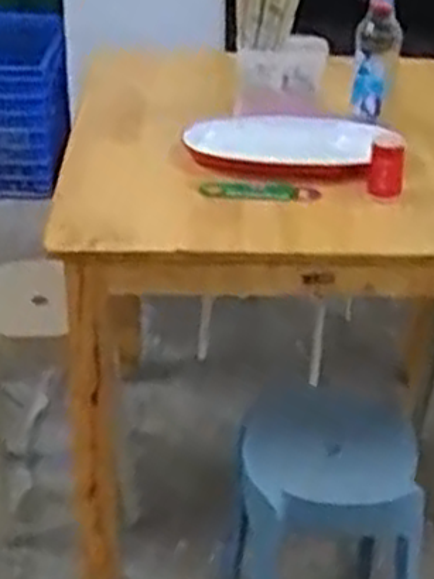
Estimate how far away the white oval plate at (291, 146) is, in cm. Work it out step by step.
Opposite edges: (186, 128), (401, 138)
Actual size ≈ 32.7 cm
Size in the image = √((401 - 186)² + (138 - 128)²) = 215 px
Focal length ≈ 1030 px
Distance = focal length × actual size / size in the image = 1030 × 32.7 / 215 = 156.7 cm
